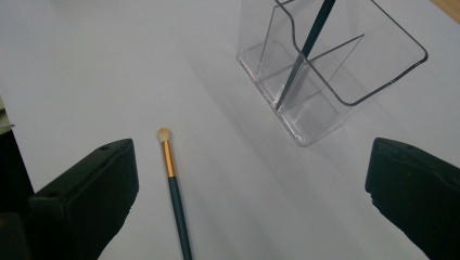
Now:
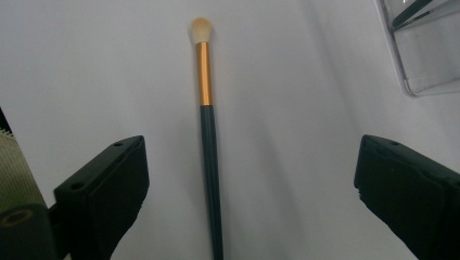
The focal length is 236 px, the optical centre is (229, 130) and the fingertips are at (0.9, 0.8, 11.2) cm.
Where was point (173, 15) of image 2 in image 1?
[146, 129]
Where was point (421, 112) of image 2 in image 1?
[313, 155]
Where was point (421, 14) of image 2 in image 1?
[290, 101]
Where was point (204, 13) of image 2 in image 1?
[165, 125]
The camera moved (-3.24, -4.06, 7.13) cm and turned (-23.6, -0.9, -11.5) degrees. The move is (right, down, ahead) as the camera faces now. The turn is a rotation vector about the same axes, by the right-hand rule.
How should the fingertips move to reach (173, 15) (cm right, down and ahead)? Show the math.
Same point in image 1: (146, 129)
Lens distortion: small
With the camera's turn undone = (146, 129) rotated by (23.6, 0.9, 11.5) degrees = (154, 8)
Shift in x = 154 - 173 = -19 px
Pixels from centre = 154 - 229 = -75 px
Depth = (focal length × move right - pixels from centre × move ahead) / shift = (236 × (-3.24) - (-75) × 7.13) / (-19) = (-764.64 - (-534.75)) / (-19) = -229.89 / (-19) = 12.1 cm
Right of the camera = (x - centre x) × depth / focal length = (173 - 229) × 12.1 / 236 = -2.9 cm
Down from the camera = (y - centre y) × depth / focal length = (15 - 130) × 12.1 / 236 = -5.9 cm
Offset = (right, down, depth) - fingertips = (-2.9, -5.9, 12.1) - (0.9, 0.8, 11.2) = (-3.8, -6.7, 0.9) cm
If I closed now, would that point be between the fingertips? no
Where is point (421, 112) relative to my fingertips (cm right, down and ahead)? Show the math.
Same point in image 1: (313, 155)
Lens distortion: small
With the camera's turn undone = (313, 155) rotated by (23.6, 0.9, 11.5) degrees = (323, 74)
Shift in x = 323 - 421 = -98 px
Pixels from centre = 323 - 229 = 94 px
Depth = (focal length × move right - pixels from centre × move ahead) / shift = (236 × (-3.24) - 94 × 7.13) / (-98) = (-764.64 - 670.22) / (-98) = -1434.86 / (-98) = 14.6 cm
Right of the camera ≈ 12.0 cm
Down from the camera ≈ -1.2 cm
Offset = (right, down, depth) - fingertips = (12.0, -1.2, 14.6) - (0.9, 0.8, 11.2) = (11.1, -2.0, 3.4) cm
If I closed now, would that point be between the fingertips? no
